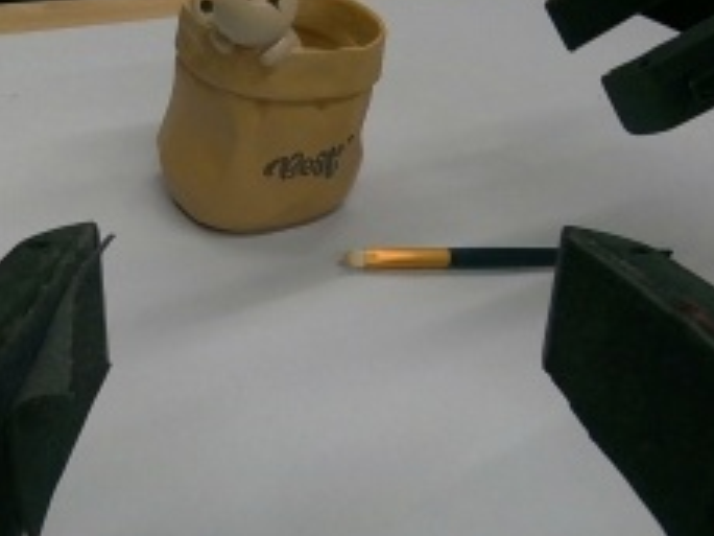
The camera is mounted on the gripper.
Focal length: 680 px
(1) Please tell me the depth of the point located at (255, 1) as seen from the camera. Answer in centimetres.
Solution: 20.4
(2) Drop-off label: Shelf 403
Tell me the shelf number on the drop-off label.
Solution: Shelf 403
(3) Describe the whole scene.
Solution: A tan pot shaped like a rolled-top sack stands on a white surface, with a pale figure at its rim and dark lettering on its side. In front of it lies a slim brush with a gold-coloured ferrule and a dark handle. Dark gripper parts show at the left and right edges.
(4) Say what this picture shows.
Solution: A tan sack-shaped pot with a small pale figure on its rim and a thin brush lie on a white surface, seen between dark gripper fingers.
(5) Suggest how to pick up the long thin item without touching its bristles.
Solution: Grip it by the dark handle.
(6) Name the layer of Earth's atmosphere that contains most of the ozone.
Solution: The stratosphere
